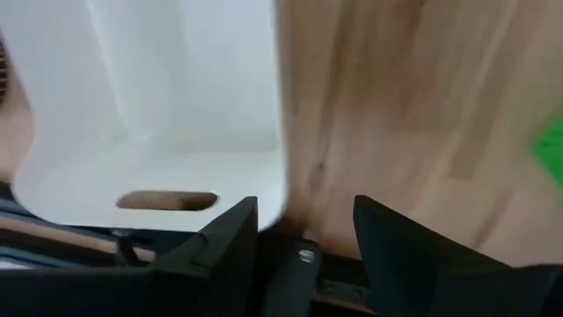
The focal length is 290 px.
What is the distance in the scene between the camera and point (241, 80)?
185mm

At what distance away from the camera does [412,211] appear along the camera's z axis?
205mm

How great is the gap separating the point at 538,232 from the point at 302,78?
0.20 metres

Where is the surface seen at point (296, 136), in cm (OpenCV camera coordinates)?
(0.9, -1.7, 19.5)

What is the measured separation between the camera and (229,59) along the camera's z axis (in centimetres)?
18.1

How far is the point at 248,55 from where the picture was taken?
0.18 metres

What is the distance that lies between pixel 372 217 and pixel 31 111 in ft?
0.88

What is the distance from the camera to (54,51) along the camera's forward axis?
7.75 inches

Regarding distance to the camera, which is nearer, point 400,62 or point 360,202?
point 360,202

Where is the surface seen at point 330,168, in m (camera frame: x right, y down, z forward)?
(0.033, 0.006, 0.201)

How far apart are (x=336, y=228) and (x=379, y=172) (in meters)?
0.06

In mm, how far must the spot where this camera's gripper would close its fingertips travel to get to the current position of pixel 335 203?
107

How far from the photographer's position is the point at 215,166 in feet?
0.70

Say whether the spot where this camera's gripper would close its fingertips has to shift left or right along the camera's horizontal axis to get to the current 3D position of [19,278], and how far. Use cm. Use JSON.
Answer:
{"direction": "left", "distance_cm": 4.2}

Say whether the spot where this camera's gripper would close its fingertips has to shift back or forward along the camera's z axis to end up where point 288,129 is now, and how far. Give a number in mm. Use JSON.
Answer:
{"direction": "forward", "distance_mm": 84}

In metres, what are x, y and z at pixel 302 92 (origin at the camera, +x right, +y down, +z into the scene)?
(0.012, -0.044, 0.182)

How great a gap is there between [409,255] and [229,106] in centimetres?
15.4

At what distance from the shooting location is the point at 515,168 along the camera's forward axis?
0.18 meters

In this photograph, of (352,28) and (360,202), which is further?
(352,28)

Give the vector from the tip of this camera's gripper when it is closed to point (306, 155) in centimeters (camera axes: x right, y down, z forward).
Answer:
(0.6, -2.3, 9.0)

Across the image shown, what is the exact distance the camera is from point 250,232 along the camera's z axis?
88mm

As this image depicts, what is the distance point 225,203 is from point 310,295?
0.319ft

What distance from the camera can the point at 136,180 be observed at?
230 mm

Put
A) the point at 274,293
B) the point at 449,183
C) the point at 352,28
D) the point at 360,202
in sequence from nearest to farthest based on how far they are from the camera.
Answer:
1. the point at 360,202
2. the point at 352,28
3. the point at 449,183
4. the point at 274,293

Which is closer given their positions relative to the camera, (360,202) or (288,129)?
(360,202)

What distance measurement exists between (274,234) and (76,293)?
0.20 meters

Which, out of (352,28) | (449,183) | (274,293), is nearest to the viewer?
(352,28)
